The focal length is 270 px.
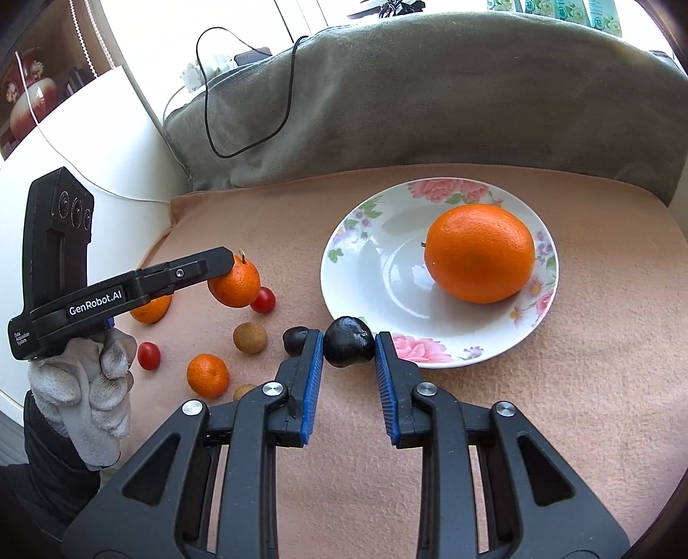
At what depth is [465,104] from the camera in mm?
202

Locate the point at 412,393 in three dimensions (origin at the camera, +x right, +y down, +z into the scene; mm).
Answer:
(21, 39, 77)

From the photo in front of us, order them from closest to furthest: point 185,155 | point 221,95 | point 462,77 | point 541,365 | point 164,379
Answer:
point 541,365 → point 462,77 → point 164,379 → point 221,95 → point 185,155

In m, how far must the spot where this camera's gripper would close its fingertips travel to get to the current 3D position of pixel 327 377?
0.062

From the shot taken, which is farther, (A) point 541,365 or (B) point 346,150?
(B) point 346,150

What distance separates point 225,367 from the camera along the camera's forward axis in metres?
0.196

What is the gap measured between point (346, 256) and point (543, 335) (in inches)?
6.43

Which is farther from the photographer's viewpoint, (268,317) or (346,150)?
(346,150)

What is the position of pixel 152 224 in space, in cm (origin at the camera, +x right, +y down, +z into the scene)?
(-38.6, -9.4, 42.3)

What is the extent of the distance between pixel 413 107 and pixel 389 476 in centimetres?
30.3

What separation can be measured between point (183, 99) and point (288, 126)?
0.296m

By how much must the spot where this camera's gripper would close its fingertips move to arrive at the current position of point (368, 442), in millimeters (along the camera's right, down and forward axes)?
(13, 67, 7)

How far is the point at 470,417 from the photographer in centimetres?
6.7

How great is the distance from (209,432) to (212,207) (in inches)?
18.10

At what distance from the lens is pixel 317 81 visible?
9.26 inches

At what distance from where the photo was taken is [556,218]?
0.187 metres

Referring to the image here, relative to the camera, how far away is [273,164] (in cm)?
34.0

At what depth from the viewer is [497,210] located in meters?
0.141

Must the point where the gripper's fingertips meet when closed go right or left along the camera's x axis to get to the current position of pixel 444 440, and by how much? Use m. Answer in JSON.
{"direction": "right", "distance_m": 0.024}

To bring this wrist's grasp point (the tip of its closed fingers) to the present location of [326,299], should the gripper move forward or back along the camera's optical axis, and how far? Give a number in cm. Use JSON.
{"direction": "forward", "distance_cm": 5.4}

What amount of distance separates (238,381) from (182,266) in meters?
0.112

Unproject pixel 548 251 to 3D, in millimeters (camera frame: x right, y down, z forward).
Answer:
(144, -14, 147)

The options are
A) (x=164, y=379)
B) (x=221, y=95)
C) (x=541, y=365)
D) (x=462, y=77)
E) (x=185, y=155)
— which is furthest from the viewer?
(x=185, y=155)

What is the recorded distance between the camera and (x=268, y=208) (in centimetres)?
35.9

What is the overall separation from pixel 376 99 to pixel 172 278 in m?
0.240

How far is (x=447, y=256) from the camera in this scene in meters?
0.149

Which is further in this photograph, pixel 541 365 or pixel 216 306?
pixel 216 306
